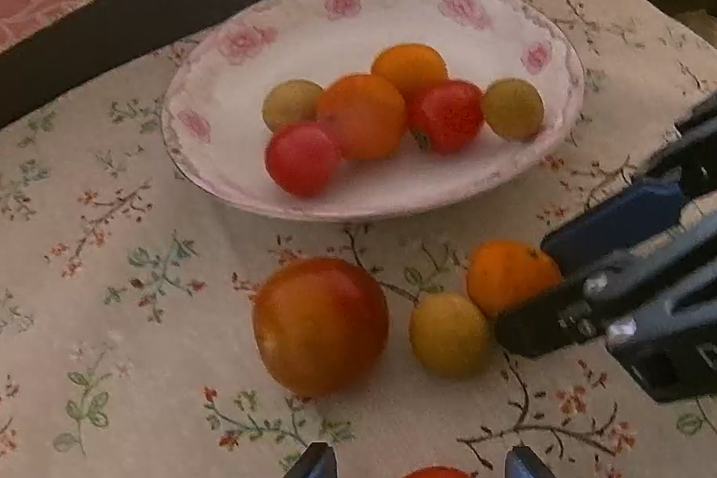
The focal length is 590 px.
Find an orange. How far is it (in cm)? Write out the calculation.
Pixel: (509, 275)
Edges: (466, 294), (540, 251)
Apparent size = √((540 − 466)² + (294 − 251)²) = 86 px
Actual size ≈ 2.9 cm
Depth = focal length × actual size / apparent size = 590 × 2.9 / 86 = 19.9 cm
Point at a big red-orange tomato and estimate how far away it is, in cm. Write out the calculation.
Pixel: (322, 325)
Edges: (256, 344), (388, 306)
Apparent size = √((388 − 256)² + (344 − 306)²) = 137 px
Actual size ≈ 4.2 cm
Depth = focal length × actual size / apparent size = 590 × 4.2 / 137 = 18.1 cm
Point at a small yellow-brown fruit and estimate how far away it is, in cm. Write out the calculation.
Pixel: (449, 335)
Edges: (439, 293), (462, 379)
Apparent size = √((462 − 439)² + (379 − 293)²) = 89 px
Actual size ≈ 2.8 cm
Depth = focal length × actual size / apparent size = 590 × 2.8 / 89 = 18.6 cm
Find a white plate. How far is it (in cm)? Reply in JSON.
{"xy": [268, 54], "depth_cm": 27.2}
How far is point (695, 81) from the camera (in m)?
0.277
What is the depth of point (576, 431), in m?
0.183
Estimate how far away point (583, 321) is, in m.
0.149
